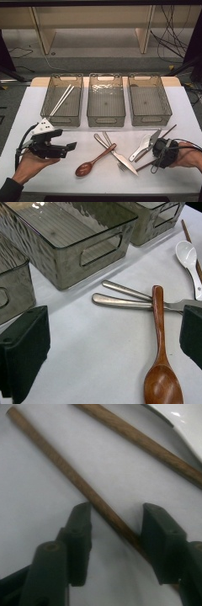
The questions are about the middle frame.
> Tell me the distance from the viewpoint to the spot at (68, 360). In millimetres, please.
The depth is 212 mm.
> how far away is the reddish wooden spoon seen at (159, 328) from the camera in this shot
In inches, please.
The reddish wooden spoon seen at (159, 328) sits about 9.2 in away.
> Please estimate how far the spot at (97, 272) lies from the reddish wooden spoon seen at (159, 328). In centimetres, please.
About 13.5 cm.
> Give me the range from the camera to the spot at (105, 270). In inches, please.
I'd say 12.2 in.
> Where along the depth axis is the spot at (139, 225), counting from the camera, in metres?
About 0.331 m from the camera.
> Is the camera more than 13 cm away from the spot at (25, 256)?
Yes.
